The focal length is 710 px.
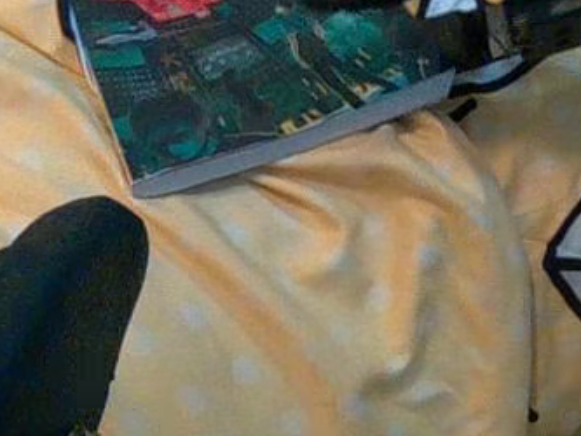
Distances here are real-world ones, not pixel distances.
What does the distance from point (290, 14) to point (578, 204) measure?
15.9 cm

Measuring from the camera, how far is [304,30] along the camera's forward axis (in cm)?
31.8

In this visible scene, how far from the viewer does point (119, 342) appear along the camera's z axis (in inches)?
3.78

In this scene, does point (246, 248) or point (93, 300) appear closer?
point (93, 300)

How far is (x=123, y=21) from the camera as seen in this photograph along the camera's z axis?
32.0cm

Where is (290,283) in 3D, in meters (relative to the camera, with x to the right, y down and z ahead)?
(0.000, 0.027, 0.295)

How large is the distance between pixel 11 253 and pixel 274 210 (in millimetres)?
219

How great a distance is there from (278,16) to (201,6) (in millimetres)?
36

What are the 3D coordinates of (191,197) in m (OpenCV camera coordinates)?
(-0.040, -0.008, 0.292)

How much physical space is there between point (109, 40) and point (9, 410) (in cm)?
27.3

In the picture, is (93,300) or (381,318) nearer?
(93,300)

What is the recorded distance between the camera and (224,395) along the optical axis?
0.888 ft

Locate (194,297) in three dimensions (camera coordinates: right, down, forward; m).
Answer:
(-0.037, 0.031, 0.279)

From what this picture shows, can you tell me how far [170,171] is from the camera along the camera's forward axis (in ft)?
0.924

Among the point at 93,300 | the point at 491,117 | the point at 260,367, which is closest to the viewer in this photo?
the point at 93,300

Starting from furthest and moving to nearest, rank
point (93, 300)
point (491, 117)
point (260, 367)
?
point (491, 117), point (260, 367), point (93, 300)

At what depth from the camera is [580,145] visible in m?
0.327

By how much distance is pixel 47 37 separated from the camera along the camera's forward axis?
0.313 meters

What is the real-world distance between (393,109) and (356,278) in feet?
0.242

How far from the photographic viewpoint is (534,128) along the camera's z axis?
0.329m

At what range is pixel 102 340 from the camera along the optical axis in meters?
0.086

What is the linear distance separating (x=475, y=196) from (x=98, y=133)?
162 millimetres

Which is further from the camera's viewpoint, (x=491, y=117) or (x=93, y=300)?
(x=491, y=117)
